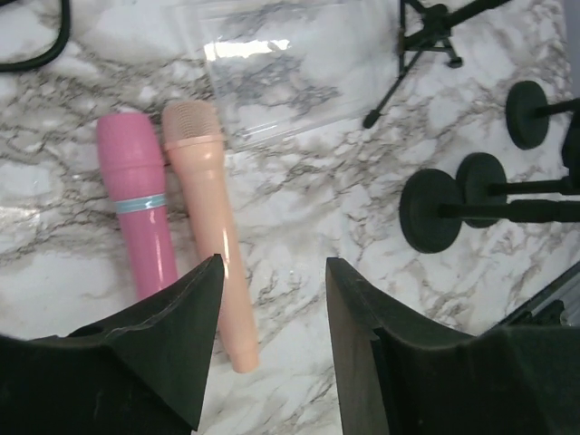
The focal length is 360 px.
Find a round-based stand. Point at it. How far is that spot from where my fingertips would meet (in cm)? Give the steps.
Where the fingertips would meet: at (277, 266), depth ≈ 14.9 cm
Round-based stand: at (430, 233), depth ≈ 44.0 cm
Forward = object depth − fingertip depth = 44.0 − 14.9 = 29.1 cm
Right of the fingertips ≈ 17.7 cm
Down from the fingertips ≈ -0.5 cm
Straight-line distance = √(forward² + right² + down²) = √(29.1² + 17.7² + (-0.5)²) = 34.1 cm
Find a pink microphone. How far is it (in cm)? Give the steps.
Position in the image: (130, 151)
Edge pixels: (116, 209), (164, 197)
Span in pixels = √((164 − 116)² + (209 − 197)²) = 49 px
Actual span ≈ 3.5 cm
Distance from the camera = focal length × actual span ÷ span in pixels = 360 × 3.5 ÷ 49 = 25.7 cm
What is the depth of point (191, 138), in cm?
26.4
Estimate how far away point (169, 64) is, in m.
0.299
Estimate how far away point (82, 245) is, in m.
0.269
